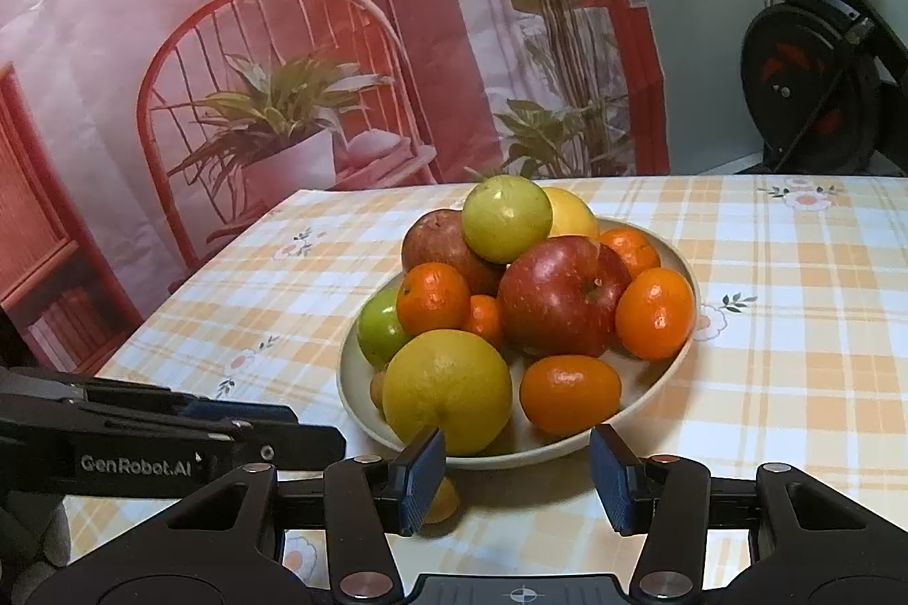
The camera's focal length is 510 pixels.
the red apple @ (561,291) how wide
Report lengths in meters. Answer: Something like 0.055 meters.
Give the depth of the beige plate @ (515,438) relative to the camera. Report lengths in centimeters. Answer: Maybe 22.6 centimeters.
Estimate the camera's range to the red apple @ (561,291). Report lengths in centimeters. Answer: The depth is 22.3 centimeters.
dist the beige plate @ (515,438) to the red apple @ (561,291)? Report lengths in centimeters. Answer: It comes to 6.9 centimeters.
